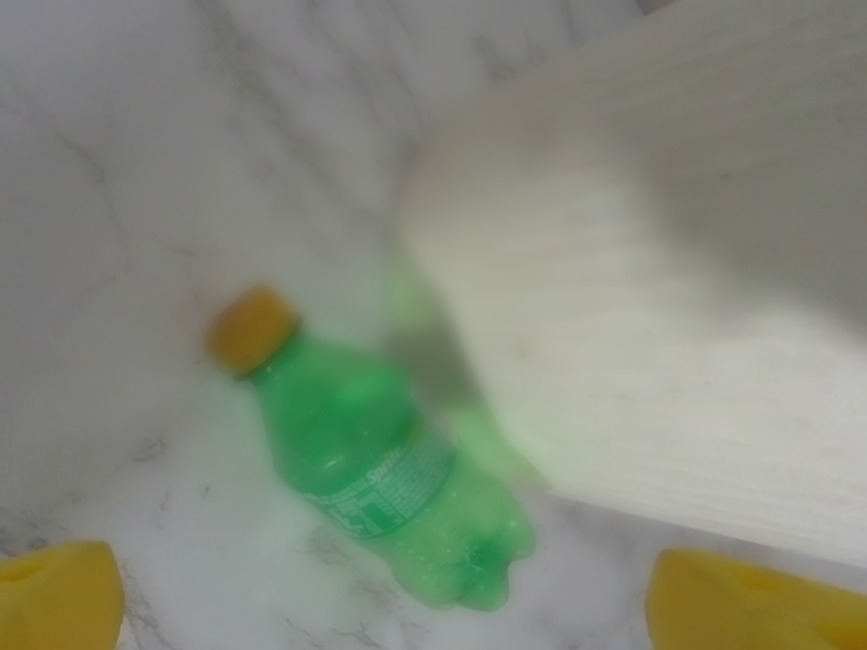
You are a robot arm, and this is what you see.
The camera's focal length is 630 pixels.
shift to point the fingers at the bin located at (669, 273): right: 3.4 in / up: 0.3 in
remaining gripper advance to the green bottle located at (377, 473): 4.1 in
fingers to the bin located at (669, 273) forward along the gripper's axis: 4.6 in
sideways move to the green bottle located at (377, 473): left: 0.1 in
